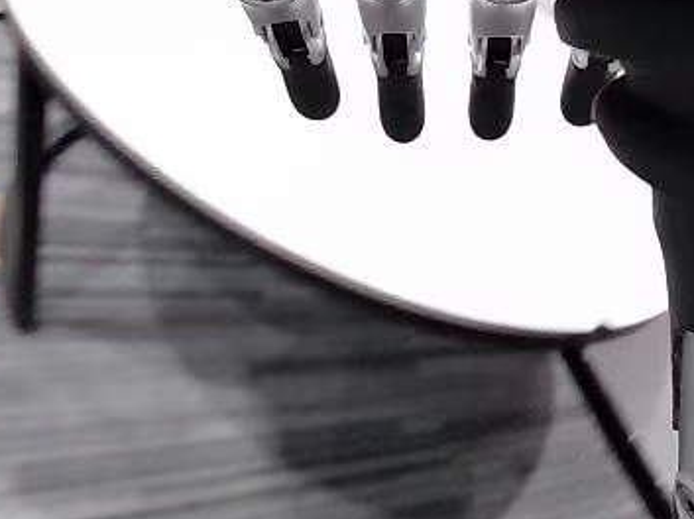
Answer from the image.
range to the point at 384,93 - 185 millimetres
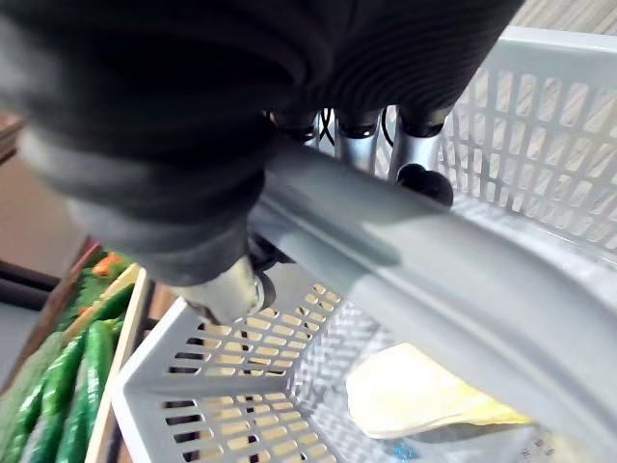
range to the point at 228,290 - 86 millimetres
